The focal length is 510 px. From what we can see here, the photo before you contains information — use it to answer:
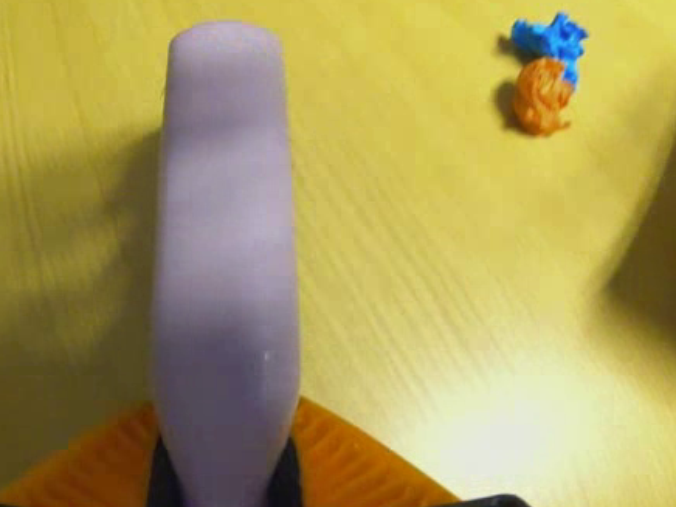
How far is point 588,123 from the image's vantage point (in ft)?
0.717

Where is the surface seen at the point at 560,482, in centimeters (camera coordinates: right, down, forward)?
(9.3, 10.5, 16.4)

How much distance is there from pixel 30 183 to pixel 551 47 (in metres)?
0.251

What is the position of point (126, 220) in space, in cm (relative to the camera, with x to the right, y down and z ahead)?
(-7.8, -1.2, 17.2)

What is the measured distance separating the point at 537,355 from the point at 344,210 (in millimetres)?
99

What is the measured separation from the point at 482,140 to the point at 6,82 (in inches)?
8.74

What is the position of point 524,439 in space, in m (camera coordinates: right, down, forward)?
(0.074, 0.081, 0.168)

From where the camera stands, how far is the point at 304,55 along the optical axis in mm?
207

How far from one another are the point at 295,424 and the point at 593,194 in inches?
6.60

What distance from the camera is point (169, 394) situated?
0.339 ft

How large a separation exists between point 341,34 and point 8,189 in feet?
0.562

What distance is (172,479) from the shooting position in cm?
9.9

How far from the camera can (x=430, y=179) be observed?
194mm

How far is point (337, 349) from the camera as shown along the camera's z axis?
0.170 meters

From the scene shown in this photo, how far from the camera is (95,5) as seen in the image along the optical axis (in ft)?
0.666

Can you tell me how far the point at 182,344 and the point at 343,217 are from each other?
95mm

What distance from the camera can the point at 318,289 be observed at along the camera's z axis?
175mm

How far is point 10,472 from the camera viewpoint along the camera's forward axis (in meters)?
0.135
